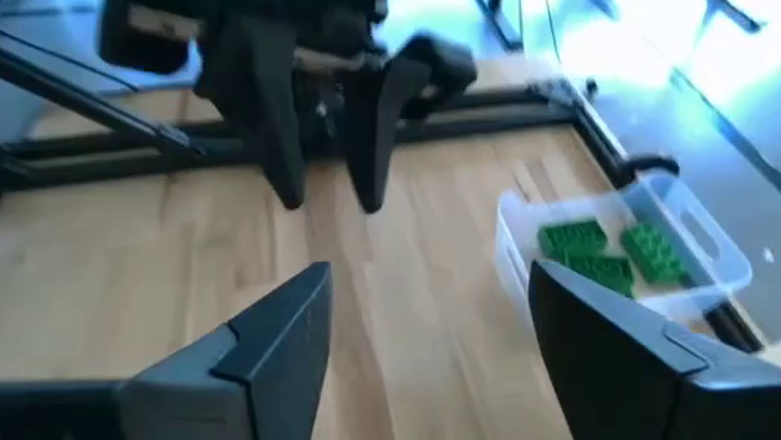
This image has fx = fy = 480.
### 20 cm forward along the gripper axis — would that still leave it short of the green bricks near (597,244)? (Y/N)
Y.

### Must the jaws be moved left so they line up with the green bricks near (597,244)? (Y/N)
N.

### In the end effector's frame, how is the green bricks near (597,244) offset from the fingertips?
Right by 20.1 cm, down by 16.4 cm, forward by 35.2 cm.

